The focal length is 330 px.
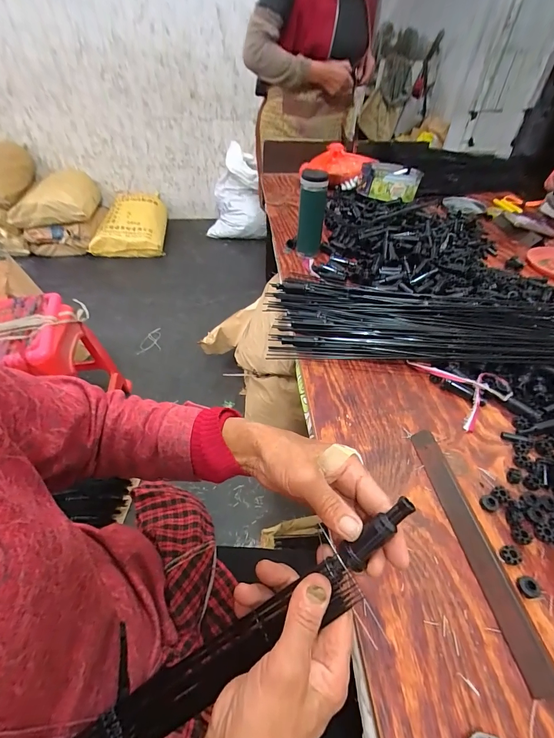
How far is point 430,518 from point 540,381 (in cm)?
31.6

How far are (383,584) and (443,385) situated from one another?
0.322 metres

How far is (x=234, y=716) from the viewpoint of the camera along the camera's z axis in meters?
0.197

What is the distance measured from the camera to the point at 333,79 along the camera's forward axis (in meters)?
1.304

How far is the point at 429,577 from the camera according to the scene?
35.0cm

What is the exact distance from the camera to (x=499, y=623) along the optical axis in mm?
322

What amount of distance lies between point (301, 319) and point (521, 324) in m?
0.396

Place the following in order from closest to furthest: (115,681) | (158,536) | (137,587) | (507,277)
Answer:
(115,681) < (137,587) < (158,536) < (507,277)

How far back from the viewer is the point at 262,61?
1.245 m

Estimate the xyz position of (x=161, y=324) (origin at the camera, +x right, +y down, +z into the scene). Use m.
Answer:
(-0.675, -0.259, 1.920)

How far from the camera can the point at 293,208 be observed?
1093 mm

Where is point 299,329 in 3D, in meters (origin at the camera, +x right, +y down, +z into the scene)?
(0.042, -0.074, 0.613)

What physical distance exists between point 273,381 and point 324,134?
1.109 meters

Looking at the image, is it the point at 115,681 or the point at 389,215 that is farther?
the point at 389,215

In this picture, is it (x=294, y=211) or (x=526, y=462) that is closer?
(x=526, y=462)

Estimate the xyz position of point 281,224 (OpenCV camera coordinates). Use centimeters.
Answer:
(1.5, -43.8, 99.4)

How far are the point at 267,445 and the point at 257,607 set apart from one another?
0.123m

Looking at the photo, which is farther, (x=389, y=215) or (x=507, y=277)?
(x=389, y=215)

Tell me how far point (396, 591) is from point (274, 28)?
1734 millimetres

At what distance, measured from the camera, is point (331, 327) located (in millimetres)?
604

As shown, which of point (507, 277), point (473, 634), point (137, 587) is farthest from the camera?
point (507, 277)

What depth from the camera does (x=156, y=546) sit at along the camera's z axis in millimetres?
458

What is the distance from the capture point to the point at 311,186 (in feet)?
2.328
